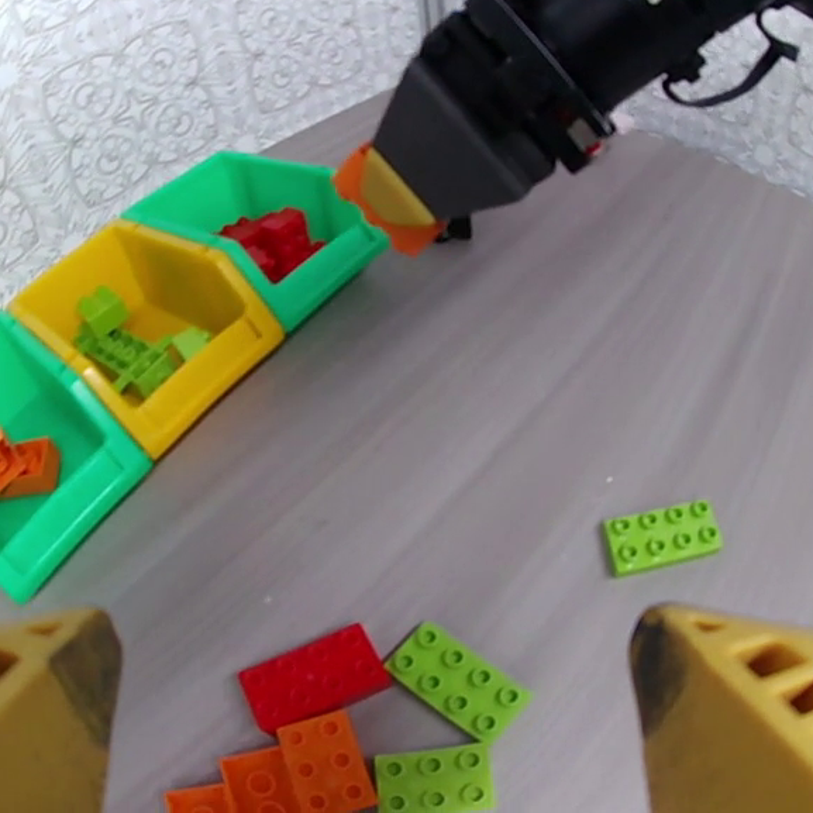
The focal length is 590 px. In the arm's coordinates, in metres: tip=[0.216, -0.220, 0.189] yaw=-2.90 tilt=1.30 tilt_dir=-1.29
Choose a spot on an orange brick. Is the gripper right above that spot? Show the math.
Orange brick: pixel (329, 775)
Spot straight below the gripper: (414, 763)
Gap right in the picture ≈ -0.036 m
Gap up in the picture ≈ -0.004 m
Picture right, in the arm's axes = (cos(yaw), sin(yaw)) = (cos(-2.90), sin(-2.90)) = (-0.971, -0.239)
Picture up, in the arm's axes = (-sin(yaw), cos(yaw)) = (0.239, -0.971)
Move = gap right · picture right + gap up · picture up = -0.036 · (-0.971, -0.239) + (-0.004) · (0.239, -0.971) = (0.034, 0.012) m
Goal = tip + move = (0.216, -0.220) + (0.034, 0.012) = (0.250, -0.208) m
Length of the move = √(0.034² + 0.012²) = 0.036 m
Lined up (within 0.02 m)? 0.036 ≥ 0.02, so no
